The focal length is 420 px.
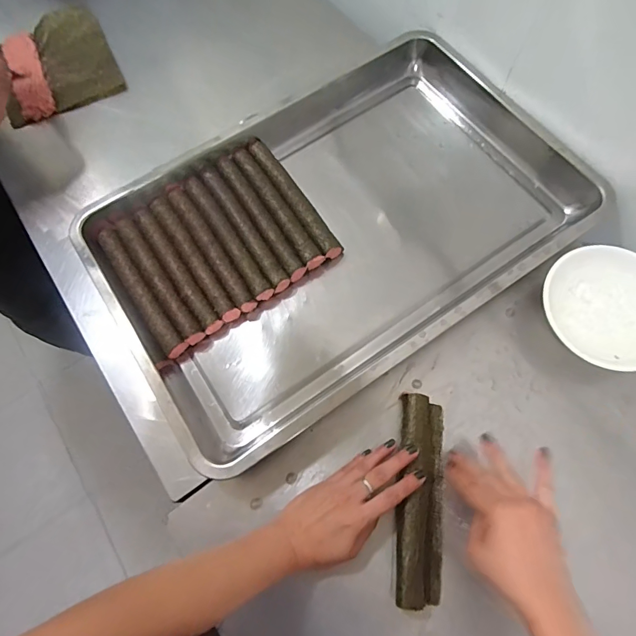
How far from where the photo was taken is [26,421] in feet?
4.23

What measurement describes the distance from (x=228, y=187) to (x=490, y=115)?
0.38 m

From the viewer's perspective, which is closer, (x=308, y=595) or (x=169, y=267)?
(x=308, y=595)

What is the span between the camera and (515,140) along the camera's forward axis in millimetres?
579

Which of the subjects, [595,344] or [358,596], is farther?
[595,344]

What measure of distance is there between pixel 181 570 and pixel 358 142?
1.838ft

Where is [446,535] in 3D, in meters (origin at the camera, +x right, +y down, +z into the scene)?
(0.134, 0.226, 0.436)

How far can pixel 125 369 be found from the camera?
1.640 ft

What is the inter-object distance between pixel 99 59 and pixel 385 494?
0.76 metres

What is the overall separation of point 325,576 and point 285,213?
16.55 inches

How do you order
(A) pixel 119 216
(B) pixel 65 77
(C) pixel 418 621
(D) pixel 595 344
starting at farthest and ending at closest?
(B) pixel 65 77
(A) pixel 119 216
(D) pixel 595 344
(C) pixel 418 621

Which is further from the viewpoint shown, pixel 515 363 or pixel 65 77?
pixel 65 77

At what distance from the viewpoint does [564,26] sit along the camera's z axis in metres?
0.50

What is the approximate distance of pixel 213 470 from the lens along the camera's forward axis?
0.42 metres

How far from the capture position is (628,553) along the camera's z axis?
44.1cm

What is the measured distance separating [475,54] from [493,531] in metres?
0.59

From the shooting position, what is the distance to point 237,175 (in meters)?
0.57

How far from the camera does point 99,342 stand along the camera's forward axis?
51.0 centimetres

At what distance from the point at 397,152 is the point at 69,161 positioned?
0.50 m

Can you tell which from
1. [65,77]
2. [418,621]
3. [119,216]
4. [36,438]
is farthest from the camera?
[36,438]

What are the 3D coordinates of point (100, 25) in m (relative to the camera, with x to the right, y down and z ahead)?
(-0.357, -0.481, 0.690)

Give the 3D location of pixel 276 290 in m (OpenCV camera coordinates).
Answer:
(-0.052, -0.034, 0.526)

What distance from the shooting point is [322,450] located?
0.47 m
